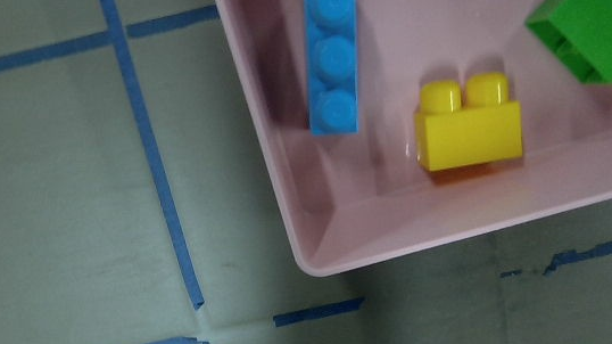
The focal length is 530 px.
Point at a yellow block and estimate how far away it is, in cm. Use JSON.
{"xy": [480, 130], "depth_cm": 35.4}
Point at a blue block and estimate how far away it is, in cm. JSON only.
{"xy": [331, 58], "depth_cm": 31.5}
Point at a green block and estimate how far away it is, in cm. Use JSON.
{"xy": [581, 22], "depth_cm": 33.5}
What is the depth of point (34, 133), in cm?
38.4
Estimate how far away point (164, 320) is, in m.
0.422
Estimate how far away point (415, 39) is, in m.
0.368
